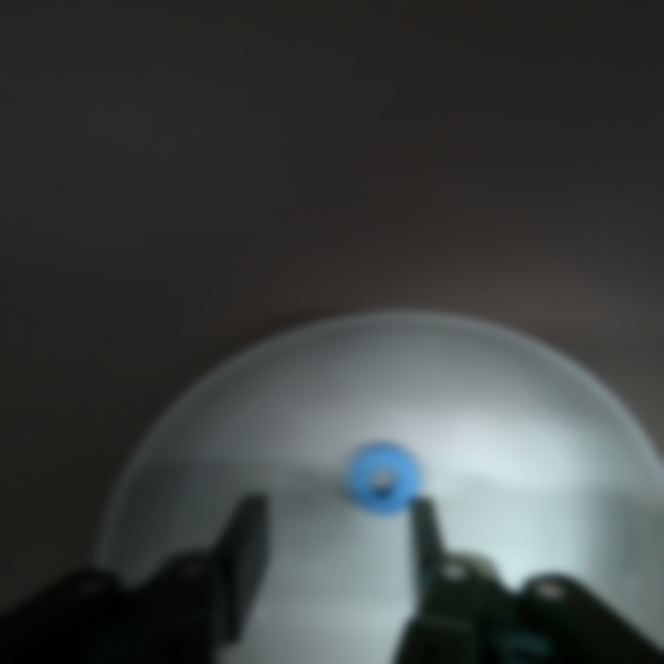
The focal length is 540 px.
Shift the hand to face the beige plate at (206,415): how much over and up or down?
Move 44 millimetres to the left and 32 millimetres up to align with the beige plate at (206,415).
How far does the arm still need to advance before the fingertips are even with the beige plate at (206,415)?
15 millimetres in the pointing direction.
